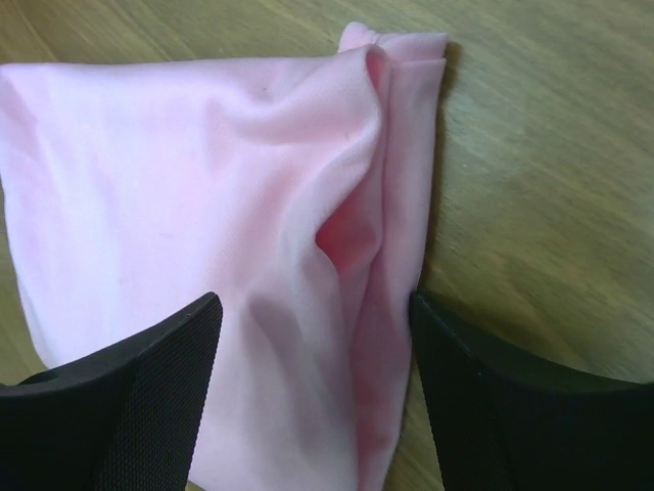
Sighting down the gripper, is the pink cloth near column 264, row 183 within 0.5 inches of that line?
=> no
In gripper-forward terms, how far away is the pink cloth from the tips, in inches? Tell me briefly.
=> Around 1.3 inches to go.
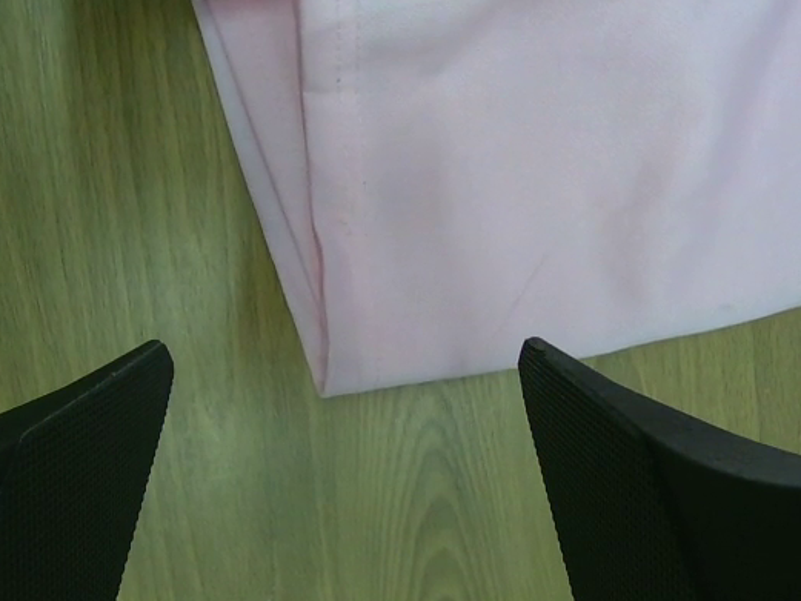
In gripper-forward terms, how far away is the pink cloth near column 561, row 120 from the tips, in inches? Tell me briefly.
=> Around 3.5 inches to go.
